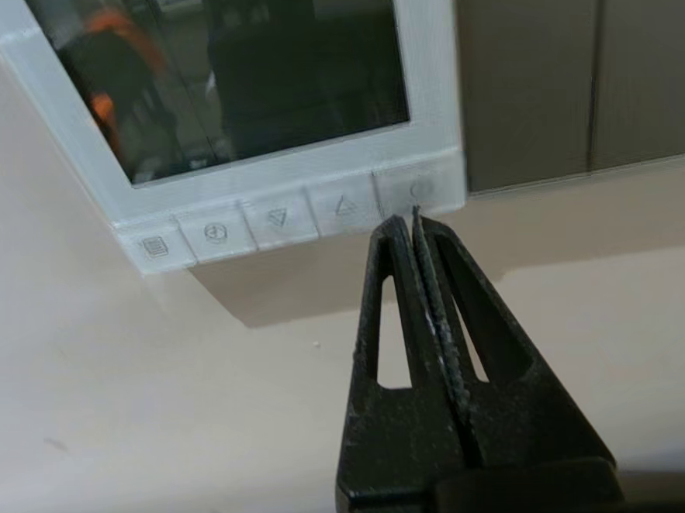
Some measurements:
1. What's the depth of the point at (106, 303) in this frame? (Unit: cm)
18.7
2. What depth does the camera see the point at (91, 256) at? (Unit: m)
0.174
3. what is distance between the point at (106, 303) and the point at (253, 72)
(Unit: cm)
12.5
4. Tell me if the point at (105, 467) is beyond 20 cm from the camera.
yes
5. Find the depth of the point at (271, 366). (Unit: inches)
8.2
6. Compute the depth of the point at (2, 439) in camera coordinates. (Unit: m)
0.240
